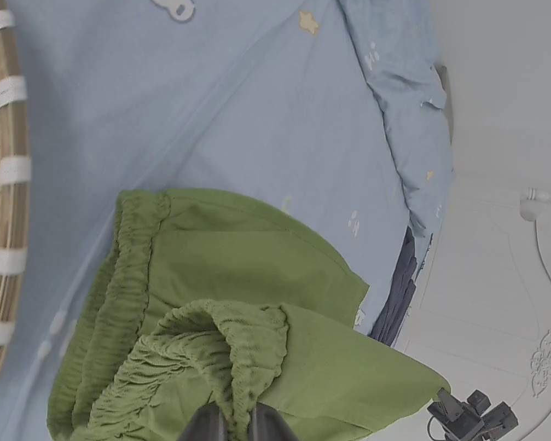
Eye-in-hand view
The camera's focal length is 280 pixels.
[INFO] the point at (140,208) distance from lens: 6.6 in
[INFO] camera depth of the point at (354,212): 18.4 in
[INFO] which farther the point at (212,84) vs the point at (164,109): The point at (212,84)
